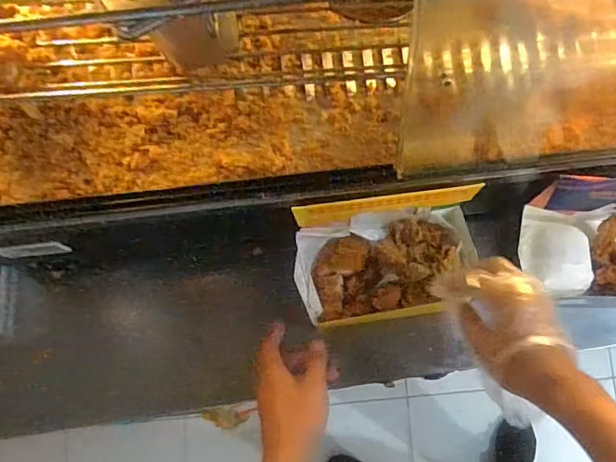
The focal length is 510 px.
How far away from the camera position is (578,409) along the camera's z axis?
36.3 cm

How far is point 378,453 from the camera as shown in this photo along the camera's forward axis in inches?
50.75

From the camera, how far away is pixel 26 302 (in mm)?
661

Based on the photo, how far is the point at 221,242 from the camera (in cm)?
79.7

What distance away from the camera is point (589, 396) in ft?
1.20

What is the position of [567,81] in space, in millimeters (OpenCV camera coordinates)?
(267, -152, 515)

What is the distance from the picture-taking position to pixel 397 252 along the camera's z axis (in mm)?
563

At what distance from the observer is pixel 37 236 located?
0.64 meters

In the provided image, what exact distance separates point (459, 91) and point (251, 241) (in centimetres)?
40.8

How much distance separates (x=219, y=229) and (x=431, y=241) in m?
0.34

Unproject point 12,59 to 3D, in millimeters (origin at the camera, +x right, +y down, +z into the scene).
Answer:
(-240, -138, 517)

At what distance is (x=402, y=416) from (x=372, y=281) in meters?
0.86

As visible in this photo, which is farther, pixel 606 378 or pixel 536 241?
pixel 606 378

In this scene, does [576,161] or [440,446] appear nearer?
[576,161]

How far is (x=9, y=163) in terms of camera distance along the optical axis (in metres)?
0.54

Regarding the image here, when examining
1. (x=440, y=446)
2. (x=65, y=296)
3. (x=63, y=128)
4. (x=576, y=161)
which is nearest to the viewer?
(x=576, y=161)

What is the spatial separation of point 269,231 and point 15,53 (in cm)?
38.2

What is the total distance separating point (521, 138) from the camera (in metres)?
0.50

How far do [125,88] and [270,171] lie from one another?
0.523 ft

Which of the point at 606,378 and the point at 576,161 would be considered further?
the point at 606,378

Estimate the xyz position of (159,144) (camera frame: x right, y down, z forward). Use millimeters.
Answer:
(-131, -75, 530)

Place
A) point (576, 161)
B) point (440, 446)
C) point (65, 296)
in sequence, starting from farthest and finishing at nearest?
point (440, 446), point (65, 296), point (576, 161)

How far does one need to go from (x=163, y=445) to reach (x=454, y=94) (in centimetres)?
129.5
